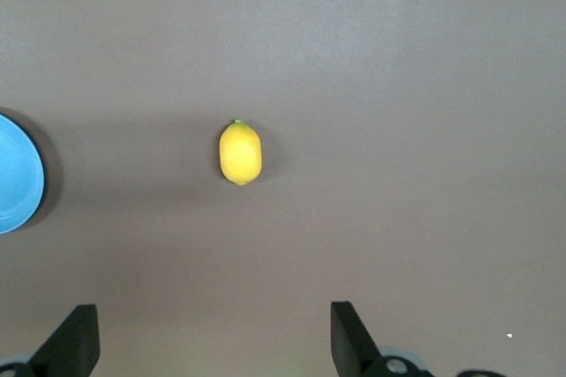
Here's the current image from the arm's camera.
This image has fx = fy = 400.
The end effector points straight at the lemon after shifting 1 cm to the right and 4 cm up.
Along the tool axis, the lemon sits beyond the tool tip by 38 cm.
